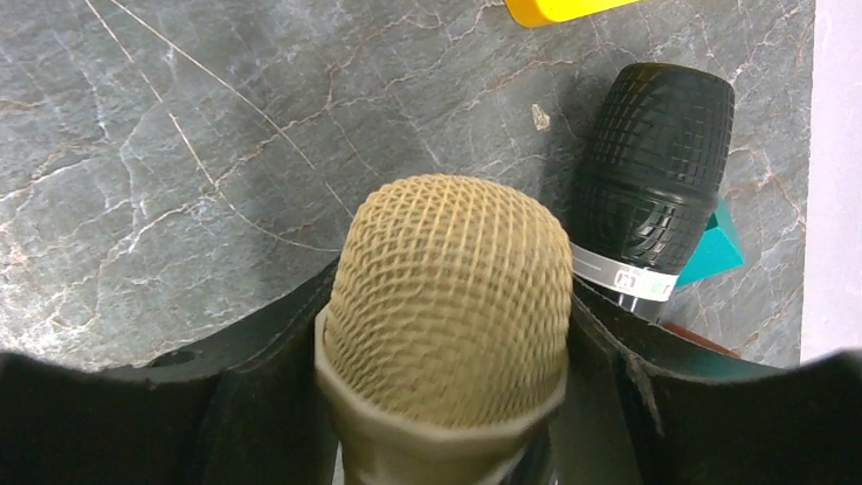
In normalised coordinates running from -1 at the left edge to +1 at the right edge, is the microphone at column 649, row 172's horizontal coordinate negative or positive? Positive
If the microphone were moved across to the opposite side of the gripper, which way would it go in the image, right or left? Left
